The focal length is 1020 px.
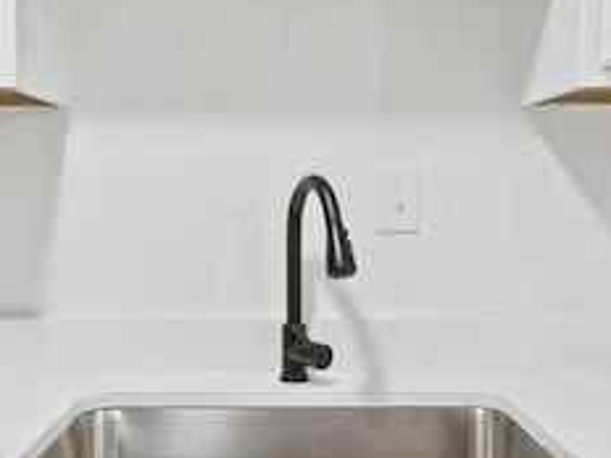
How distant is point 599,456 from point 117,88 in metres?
1.02

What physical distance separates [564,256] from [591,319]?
0.12 metres

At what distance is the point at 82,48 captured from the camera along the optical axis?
1.80 m

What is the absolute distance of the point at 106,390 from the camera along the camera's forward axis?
1.70 m

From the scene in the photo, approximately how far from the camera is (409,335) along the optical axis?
1808 mm

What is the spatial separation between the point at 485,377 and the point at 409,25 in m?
0.64

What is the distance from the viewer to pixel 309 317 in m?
1.81

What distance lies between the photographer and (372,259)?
71.9 inches

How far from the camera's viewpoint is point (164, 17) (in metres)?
1.81

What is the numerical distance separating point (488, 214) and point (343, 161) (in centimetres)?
27

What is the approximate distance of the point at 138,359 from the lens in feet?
5.88

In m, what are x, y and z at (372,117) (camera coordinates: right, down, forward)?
(0.12, -0.20, 1.82)

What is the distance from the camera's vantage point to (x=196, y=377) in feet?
5.82

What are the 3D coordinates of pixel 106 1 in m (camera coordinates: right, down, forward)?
(-0.36, -0.41, 1.80)

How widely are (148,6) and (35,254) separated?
49 cm

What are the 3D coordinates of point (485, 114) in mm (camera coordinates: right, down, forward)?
(320, -205, 1827)

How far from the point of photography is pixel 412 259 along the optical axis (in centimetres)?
183

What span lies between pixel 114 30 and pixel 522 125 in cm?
75
